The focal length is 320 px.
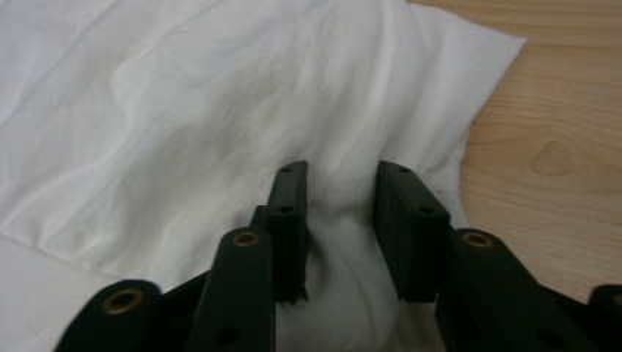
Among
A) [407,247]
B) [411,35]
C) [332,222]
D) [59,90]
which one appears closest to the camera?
[407,247]

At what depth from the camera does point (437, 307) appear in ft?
0.244

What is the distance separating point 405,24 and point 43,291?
164 mm

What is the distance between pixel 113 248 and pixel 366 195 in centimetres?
8.8

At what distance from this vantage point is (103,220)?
11.2 cm

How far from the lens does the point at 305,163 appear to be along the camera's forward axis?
0.323 ft

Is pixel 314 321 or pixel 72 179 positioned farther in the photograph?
pixel 72 179

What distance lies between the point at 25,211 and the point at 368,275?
0.141 meters

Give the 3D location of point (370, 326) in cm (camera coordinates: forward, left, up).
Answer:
(8.1, -1.5, -3.8)

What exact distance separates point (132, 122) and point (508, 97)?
0.155 m

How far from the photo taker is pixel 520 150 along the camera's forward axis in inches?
4.51

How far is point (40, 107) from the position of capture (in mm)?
161

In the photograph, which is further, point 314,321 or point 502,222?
point 502,222

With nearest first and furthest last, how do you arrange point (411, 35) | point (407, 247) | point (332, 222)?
1. point (407, 247)
2. point (332, 222)
3. point (411, 35)

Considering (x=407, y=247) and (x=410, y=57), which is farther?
(x=410, y=57)

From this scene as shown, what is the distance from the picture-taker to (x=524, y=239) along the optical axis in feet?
0.330

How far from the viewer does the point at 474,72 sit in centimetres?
11.0

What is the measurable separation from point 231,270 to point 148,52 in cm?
14.7

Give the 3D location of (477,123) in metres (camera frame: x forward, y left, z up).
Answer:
(0.110, -0.058, 0.018)

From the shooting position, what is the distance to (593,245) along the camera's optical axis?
0.315 ft

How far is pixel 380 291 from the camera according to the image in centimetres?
8.5

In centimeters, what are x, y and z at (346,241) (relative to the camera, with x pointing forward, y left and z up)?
(9.4, -1.1, -1.9)

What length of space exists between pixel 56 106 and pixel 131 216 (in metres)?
0.095
